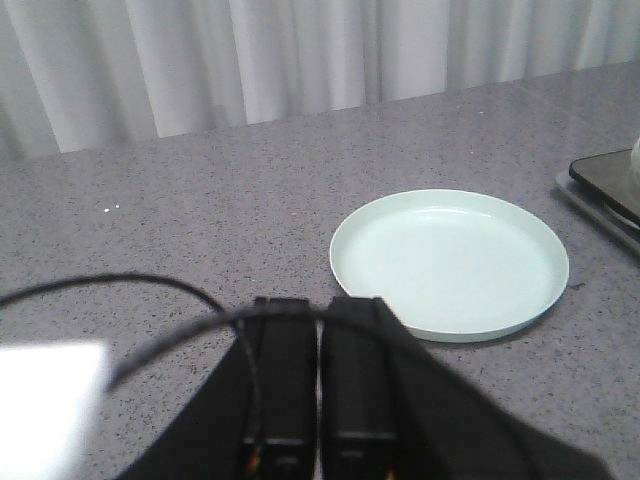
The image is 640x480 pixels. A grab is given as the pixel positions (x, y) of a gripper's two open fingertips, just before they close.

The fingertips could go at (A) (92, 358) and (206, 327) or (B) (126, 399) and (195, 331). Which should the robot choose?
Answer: B

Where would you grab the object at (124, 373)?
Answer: [[139, 344], [144, 384]]

